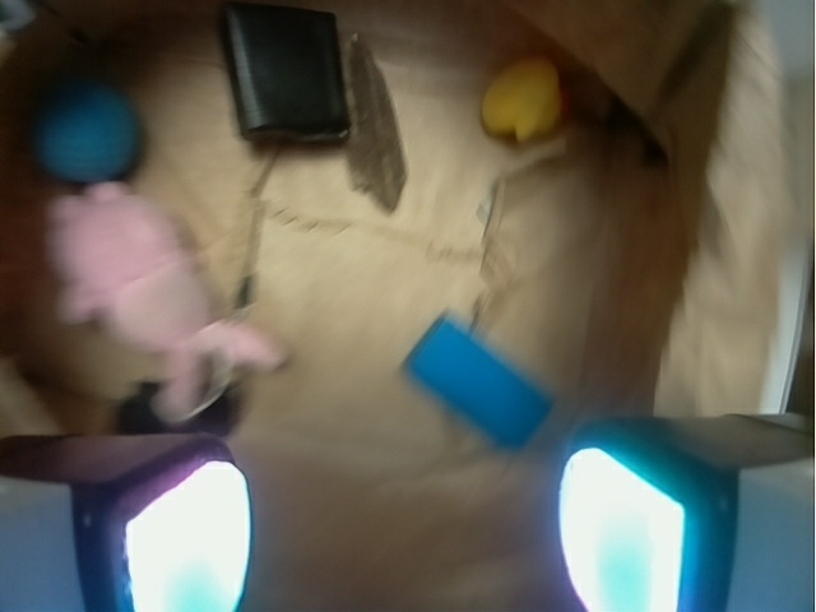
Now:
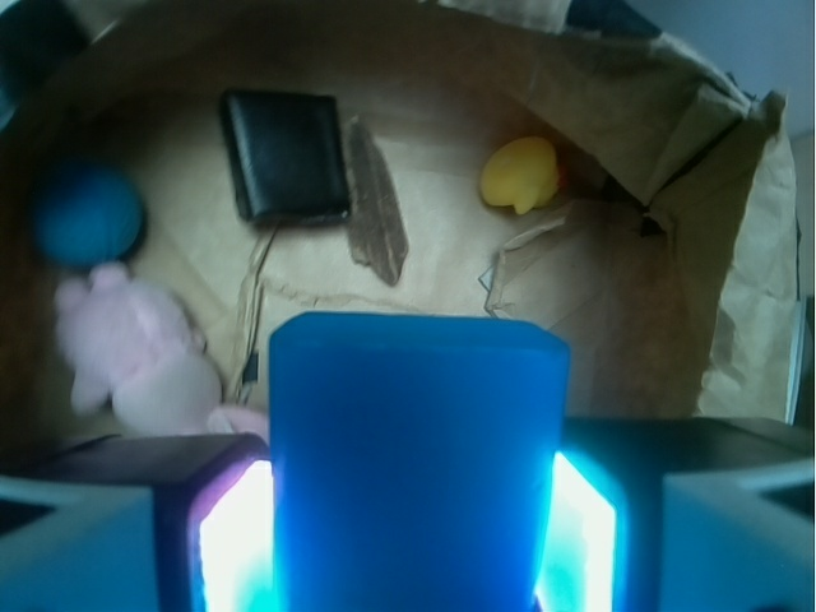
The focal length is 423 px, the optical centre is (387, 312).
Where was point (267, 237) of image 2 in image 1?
[266, 160]
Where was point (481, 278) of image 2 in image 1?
[479, 209]
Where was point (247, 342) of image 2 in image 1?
[244, 263]
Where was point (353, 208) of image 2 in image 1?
[353, 130]
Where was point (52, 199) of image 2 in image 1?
[53, 112]
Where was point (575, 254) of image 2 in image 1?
[577, 186]
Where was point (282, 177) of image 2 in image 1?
[279, 92]
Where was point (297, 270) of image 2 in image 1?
[295, 195]
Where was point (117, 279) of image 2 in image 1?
[113, 195]
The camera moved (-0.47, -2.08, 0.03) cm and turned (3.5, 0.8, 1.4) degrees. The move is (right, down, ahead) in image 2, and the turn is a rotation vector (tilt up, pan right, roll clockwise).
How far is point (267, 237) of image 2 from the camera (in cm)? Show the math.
In image 1: (266, 160)
Lens distortion: small
With the camera's turn undone = (266, 160) rotated by (-3.5, -0.8, -1.4) degrees = (259, 191)
Disparity in y = 191 - 237 = -46 px
Pixels from centre = 191 - 312 = -121 px
Depth = (focal length · move down - pixels from centre · move ahead) / disparity = (423 · (-2.08) - (-121) · 0.03) / (-46) = (-879.84 - (-3.63)) / (-46) = -876.21 / (-46) = 19.0 cm
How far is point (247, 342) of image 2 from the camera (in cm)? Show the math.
In image 1: (244, 263)
Lens distortion: small
With the camera's turn undone = (244, 263) rotated by (-3.5, -0.8, -1.4) degrees = (237, 292)
Disparity in y = 292 - 342 = -50 px
Pixels from centre = 292 - 312 = -20 px
Depth = (focal length · move down - pixels from centre · move ahead) / disparity = (423 · (-2.08) - (-20) · 0.03) / (-50) = (-879.84 - (-0.6)) / (-50) = -879.24 / (-50) = 17.6 cm
